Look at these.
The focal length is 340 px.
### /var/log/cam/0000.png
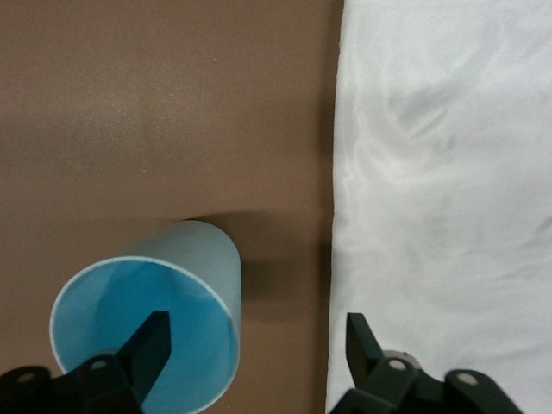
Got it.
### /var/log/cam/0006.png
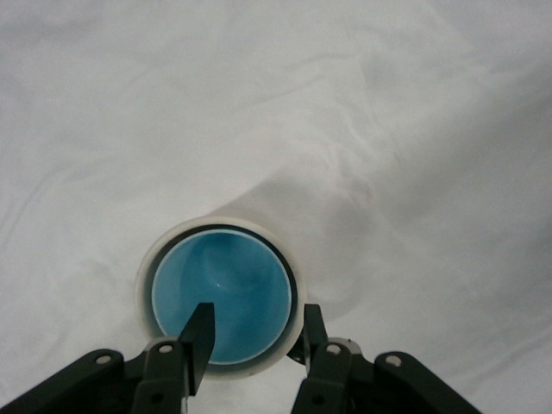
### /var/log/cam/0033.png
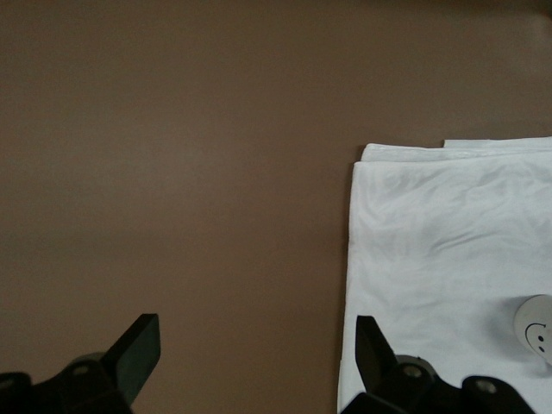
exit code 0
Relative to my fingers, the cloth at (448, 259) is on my right.
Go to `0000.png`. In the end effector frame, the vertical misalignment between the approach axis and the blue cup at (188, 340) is 11 millimetres down.
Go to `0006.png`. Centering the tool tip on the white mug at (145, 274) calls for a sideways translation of 62 millimetres to the left.
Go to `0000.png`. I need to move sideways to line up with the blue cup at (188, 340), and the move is 39 millimetres to the left.
